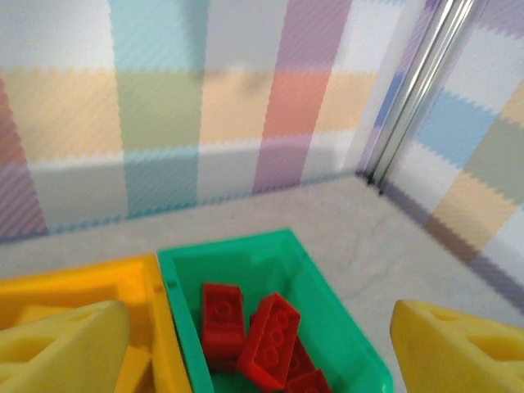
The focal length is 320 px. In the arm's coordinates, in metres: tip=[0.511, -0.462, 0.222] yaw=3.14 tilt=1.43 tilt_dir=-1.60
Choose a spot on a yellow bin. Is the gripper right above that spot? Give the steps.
Yellow bin: pixel (90, 283)
Going straight down, the gripper lands: below the picture
Error right in the picture ≈ -0.098 m
Error up in the picture ≈ 0.097 m
Picture right, in the arm's axes = (cos(yaw), sin(yaw)) = (cos(3.14), sin(3.14)) = (-1.000, 0.002)
Picture up, in the arm's axes = (-sin(yaw), cos(yaw)) = (-0.002, -1.000)
Move = error right × picture right + error up × picture up = -0.098 × (-1.000, 0.002) + 0.097 × (-0.002, -1.000) = (0.098, -0.097) m
Goal = tip + move = (0.511, -0.462) + (0.098, -0.097) = (0.609, -0.559) m
Distance to move = √(0.098² + (-0.097)²) = 0.138 m
Lined up (within 0.02 m)? 0.138 ≥ 0.02, so no
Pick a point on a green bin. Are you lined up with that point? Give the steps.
Green bin: pixel (246, 262)
Going straight down, the gripper lands: below the picture
Error right in the picture ≈ 0.015 m
Error up in the picture ≈ 0.147 m
Picture right, in the arm's axes = (cos(yaw), sin(yaw)) = (cos(3.14), sin(3.14)) = (-1.000, 0.002)
Picture up, in the arm's axes = (-sin(yaw), cos(yaw)) = (-0.002, -1.000)
Move = error right × picture right + error up × picture up = 0.015 × (-1.000, 0.002) + 0.147 × (-0.002, -1.000) = (-0.015, -0.147) m
Goal = tip + move = (0.511, -0.462) + (-0.015, -0.147) = (0.496, -0.609) m
Distance to move = √((-0.015)² + (-0.147)²) = 0.148 m
Lined up (within 0.02 m)? 0.148 ≥ 0.02, so no
